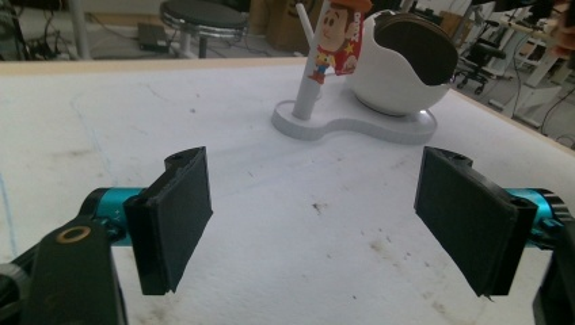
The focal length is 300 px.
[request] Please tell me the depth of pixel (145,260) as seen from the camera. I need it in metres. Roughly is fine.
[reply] 0.07 meters or so.
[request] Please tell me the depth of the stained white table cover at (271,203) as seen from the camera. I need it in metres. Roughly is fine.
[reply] 0.22 meters or so.
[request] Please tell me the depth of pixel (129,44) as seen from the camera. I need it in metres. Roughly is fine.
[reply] 1.95 meters or so.
